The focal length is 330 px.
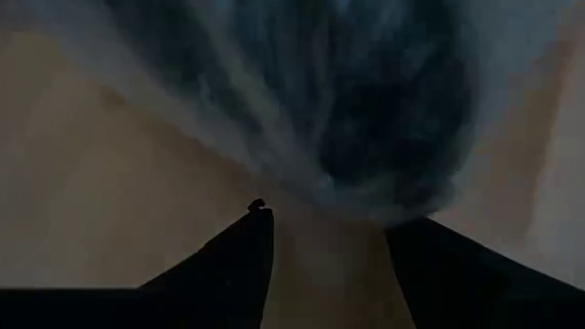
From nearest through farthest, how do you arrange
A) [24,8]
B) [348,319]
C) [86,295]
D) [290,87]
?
1. [86,295]
2. [348,319]
3. [290,87]
4. [24,8]

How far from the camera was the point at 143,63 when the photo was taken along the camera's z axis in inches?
5.90

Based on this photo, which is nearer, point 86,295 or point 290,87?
point 86,295

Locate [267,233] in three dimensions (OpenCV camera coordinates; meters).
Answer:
(-0.007, 0.019, 0.091)

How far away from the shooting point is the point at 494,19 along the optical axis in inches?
5.07

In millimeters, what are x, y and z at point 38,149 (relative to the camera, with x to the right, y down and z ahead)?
(-113, -7, 147)

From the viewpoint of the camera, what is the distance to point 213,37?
0.454 feet

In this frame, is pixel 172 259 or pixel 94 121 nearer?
pixel 172 259

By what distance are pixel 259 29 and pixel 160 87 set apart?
0.051m

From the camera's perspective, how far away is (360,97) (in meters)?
0.121

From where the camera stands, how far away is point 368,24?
12.5cm

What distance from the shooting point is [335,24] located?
0.126m

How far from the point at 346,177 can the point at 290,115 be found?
0.104 feet

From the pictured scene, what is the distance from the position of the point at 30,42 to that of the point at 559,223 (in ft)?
0.816

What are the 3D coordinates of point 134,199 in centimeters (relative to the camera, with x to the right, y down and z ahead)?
(-6.2, 1.4, 13.0)

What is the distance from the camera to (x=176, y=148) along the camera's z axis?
0.137 meters

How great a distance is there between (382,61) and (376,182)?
4.6cm

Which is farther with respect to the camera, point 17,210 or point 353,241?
point 17,210

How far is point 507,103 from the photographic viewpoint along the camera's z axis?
121 millimetres

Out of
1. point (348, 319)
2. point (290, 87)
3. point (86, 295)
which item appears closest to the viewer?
point (86, 295)

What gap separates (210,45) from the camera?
139mm

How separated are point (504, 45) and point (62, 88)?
0.644 ft

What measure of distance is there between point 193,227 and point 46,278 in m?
0.059
